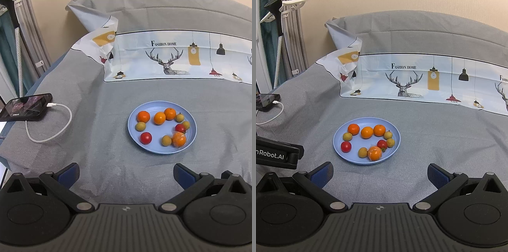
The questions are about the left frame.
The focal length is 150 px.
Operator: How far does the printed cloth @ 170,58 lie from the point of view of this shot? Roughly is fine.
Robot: 65 centimetres
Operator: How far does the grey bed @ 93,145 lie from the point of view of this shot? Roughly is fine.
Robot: 40 centimetres
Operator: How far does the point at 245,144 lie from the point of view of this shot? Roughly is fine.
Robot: 32 centimetres
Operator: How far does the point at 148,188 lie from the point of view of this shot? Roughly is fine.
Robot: 30 centimetres
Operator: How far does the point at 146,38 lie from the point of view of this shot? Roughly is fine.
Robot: 60 centimetres
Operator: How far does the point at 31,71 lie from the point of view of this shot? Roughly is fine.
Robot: 71 centimetres
